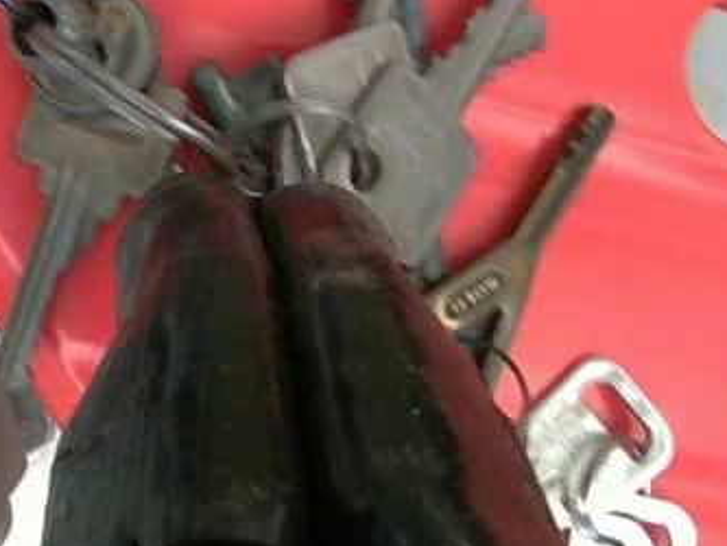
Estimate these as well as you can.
In camera coordinates, the spot at (581, 455) has a depth of 5 inches.
The estimated depth of the spot at (671, 204) from the camera is 6 inches.
From the viewpoint of this photo, the spot at (570, 309) is 5 inches away.
